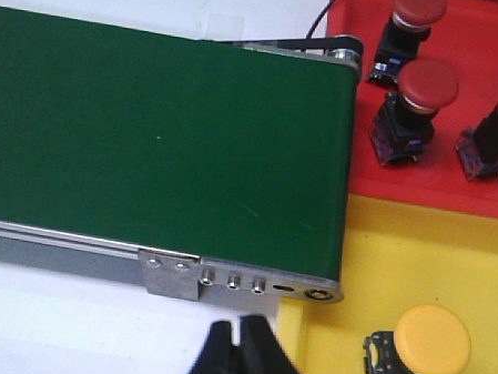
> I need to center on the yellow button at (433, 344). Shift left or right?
The yellow button at (433, 344)? right.
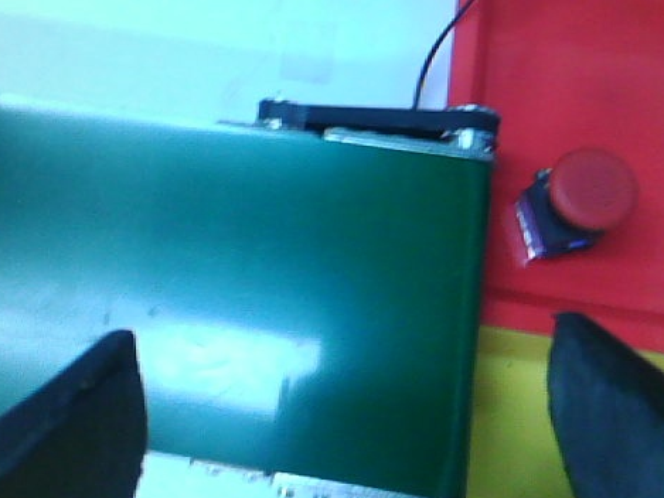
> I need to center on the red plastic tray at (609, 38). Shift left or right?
The red plastic tray at (609, 38)? right.
